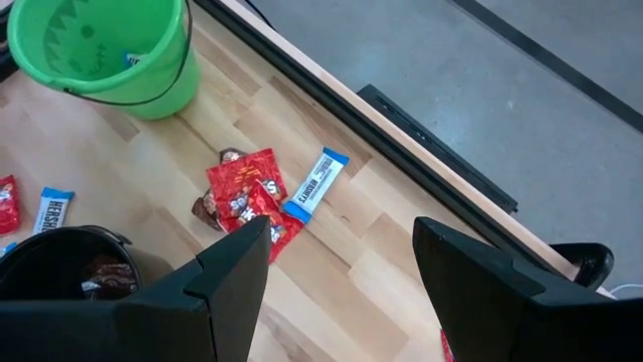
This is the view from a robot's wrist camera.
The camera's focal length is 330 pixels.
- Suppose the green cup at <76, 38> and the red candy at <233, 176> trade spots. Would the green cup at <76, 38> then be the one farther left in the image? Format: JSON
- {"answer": "no"}
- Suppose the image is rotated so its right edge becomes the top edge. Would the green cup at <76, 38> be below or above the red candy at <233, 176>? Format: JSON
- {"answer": "below"}
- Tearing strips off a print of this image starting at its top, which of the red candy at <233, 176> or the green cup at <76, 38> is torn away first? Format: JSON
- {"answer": "the green cup"}
